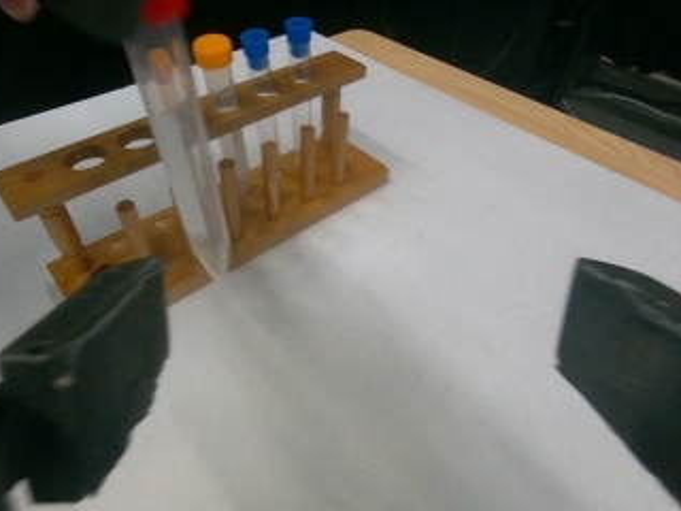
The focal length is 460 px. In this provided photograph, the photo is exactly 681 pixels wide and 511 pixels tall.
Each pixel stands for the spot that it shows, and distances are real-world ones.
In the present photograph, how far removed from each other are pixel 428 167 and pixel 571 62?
1.423m

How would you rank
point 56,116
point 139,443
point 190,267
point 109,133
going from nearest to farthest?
1. point 139,443
2. point 109,133
3. point 190,267
4. point 56,116

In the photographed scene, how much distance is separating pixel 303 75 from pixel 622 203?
10.27 inches

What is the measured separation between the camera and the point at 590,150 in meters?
0.454

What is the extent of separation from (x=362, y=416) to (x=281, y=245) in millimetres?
131

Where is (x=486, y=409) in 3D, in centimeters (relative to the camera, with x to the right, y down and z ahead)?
(7.5, 8.0, 24.2)

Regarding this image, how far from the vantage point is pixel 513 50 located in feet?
4.794

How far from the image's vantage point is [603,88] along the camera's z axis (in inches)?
71.79

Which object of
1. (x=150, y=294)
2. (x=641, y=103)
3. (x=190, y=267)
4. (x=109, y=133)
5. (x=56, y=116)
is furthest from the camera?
(x=641, y=103)

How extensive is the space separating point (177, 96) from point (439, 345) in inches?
7.77

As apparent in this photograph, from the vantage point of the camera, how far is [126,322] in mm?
69

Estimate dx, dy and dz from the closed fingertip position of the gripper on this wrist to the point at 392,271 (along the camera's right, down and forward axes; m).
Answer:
(0.031, 0.004, 0.194)

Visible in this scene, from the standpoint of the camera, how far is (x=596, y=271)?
8.2 cm

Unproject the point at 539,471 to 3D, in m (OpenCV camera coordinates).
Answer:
(0.094, 0.102, 0.222)

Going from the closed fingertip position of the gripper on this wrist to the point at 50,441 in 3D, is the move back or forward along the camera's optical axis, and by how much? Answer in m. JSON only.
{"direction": "back", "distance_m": 0.055}

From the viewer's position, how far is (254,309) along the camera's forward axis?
11.02 inches

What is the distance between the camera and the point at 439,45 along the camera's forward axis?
1535 mm

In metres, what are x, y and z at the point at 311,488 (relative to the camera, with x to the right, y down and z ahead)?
(-0.013, 0.107, 0.211)

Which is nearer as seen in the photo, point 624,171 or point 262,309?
point 262,309

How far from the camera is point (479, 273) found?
30.9cm

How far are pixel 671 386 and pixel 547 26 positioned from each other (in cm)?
167.9

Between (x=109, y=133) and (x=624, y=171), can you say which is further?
(x=624, y=171)

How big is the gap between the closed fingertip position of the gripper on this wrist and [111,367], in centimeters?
6.0

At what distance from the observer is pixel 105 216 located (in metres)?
0.332

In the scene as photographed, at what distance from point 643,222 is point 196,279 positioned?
323 mm

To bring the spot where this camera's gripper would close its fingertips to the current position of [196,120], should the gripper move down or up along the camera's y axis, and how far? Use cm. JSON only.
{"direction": "up", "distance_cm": 4.8}

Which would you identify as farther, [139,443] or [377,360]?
[377,360]
